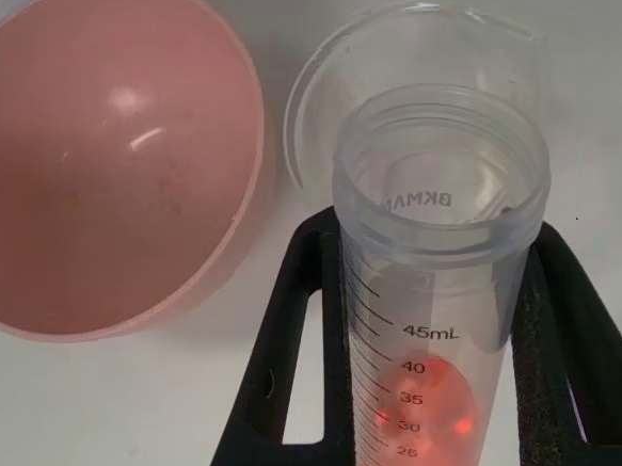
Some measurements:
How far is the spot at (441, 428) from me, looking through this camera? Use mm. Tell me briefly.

Roughly 123 millimeters from the viewpoint.

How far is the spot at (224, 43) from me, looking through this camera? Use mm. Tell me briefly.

Roughly 279 millimeters from the viewpoint.

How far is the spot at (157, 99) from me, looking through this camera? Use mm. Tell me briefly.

Roughly 338 millimeters from the viewpoint.

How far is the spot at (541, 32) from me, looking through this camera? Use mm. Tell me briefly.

Roughly 316 millimeters from the viewpoint.

